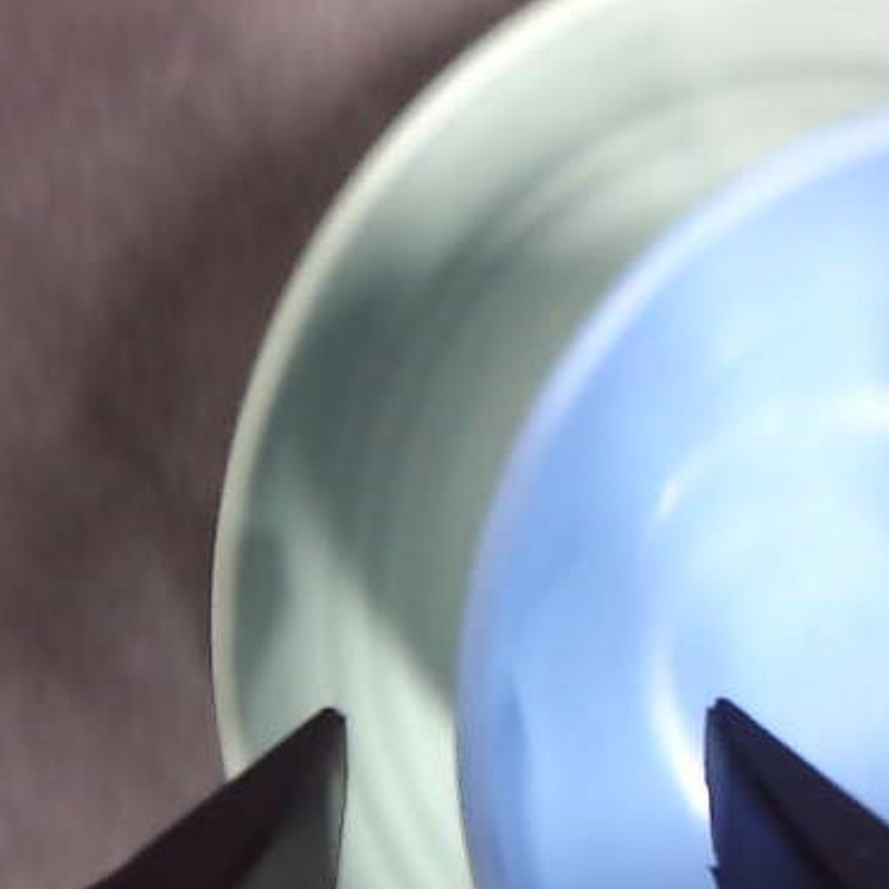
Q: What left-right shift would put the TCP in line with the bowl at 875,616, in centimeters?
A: Right 5.4 cm
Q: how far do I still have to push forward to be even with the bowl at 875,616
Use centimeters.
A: 5.1 cm
